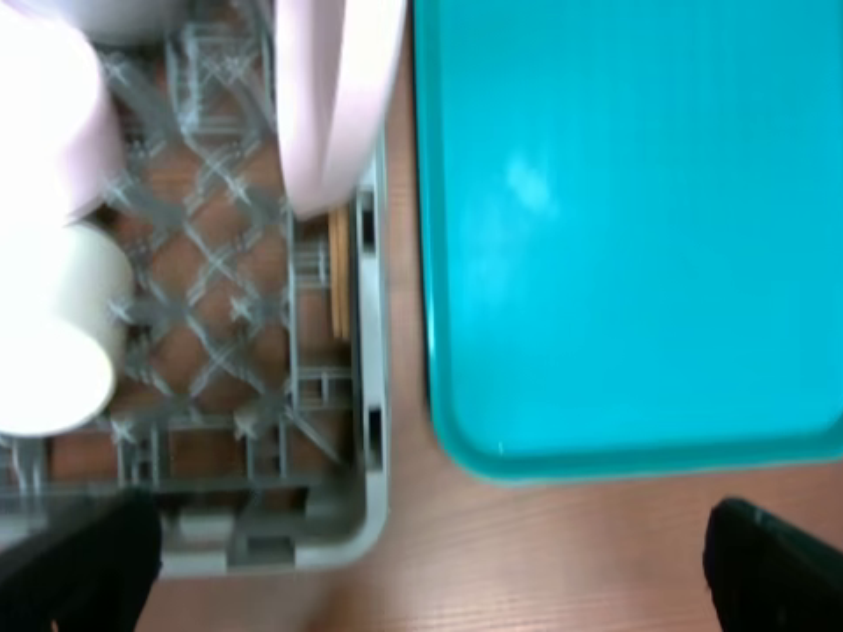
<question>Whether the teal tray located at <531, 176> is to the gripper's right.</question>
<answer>Yes.</answer>
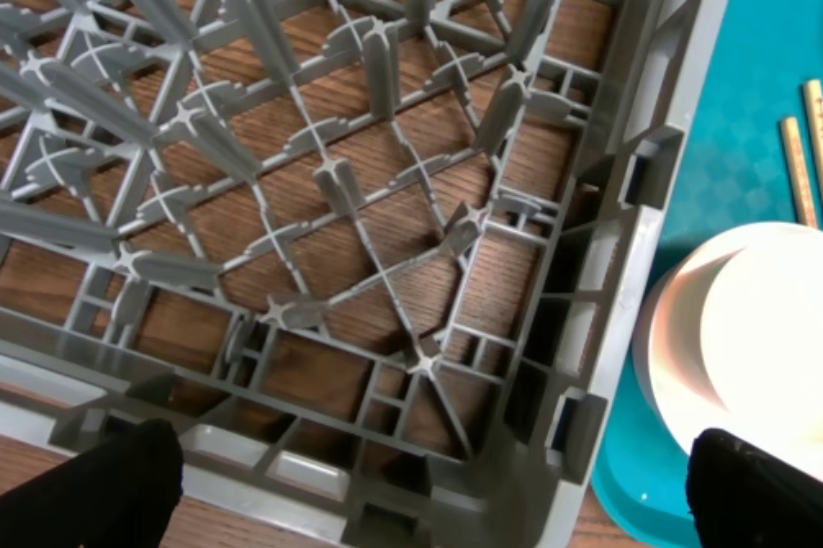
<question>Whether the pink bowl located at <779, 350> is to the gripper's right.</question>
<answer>Yes.</answer>
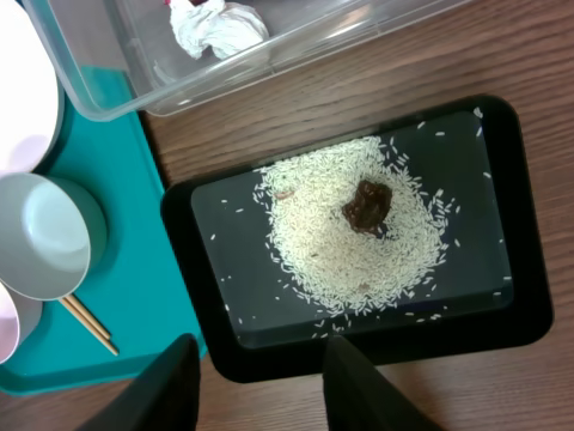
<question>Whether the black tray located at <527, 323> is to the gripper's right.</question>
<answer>Yes.</answer>
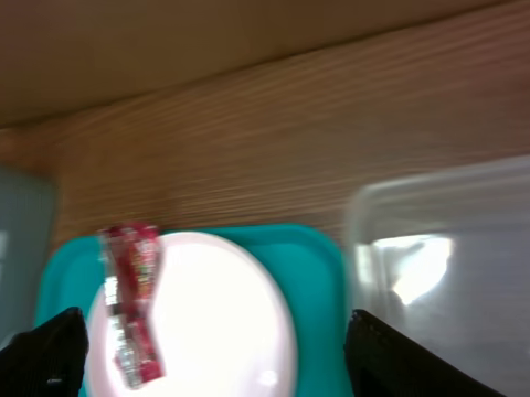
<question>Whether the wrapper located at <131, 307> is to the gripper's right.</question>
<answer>No.</answer>
